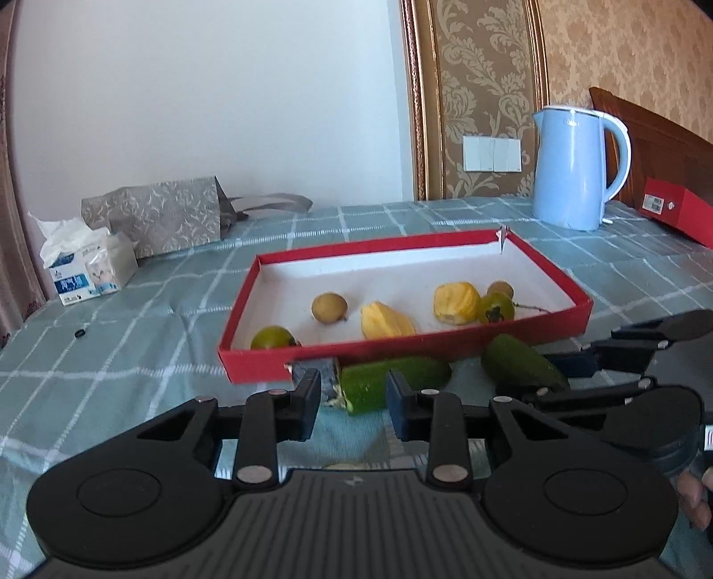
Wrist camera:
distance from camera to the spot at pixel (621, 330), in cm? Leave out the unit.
16.9
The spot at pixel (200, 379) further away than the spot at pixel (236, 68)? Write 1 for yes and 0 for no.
0
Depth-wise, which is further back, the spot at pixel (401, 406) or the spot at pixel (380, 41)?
spot at pixel (380, 41)
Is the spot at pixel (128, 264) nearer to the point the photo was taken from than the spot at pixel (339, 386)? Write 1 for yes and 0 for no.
0
